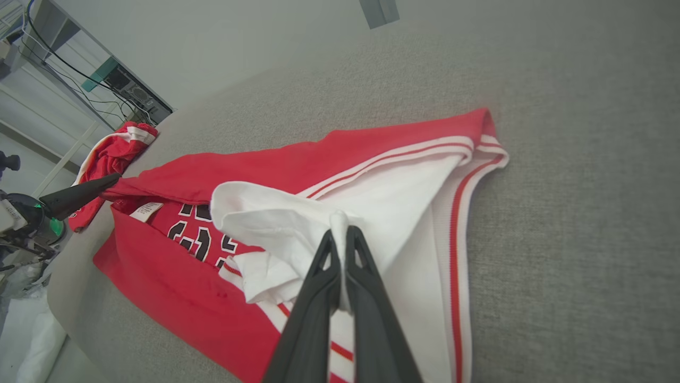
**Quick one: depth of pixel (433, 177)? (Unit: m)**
Around 0.126 m.

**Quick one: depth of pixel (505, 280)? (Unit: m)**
Around 0.113 m.

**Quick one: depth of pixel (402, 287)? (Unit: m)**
Around 0.116 m.

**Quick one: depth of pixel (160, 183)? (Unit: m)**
Around 0.290 m.

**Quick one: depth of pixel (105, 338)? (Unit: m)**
Around 0.244 m.

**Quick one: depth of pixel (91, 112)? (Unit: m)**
Around 1.477 m.

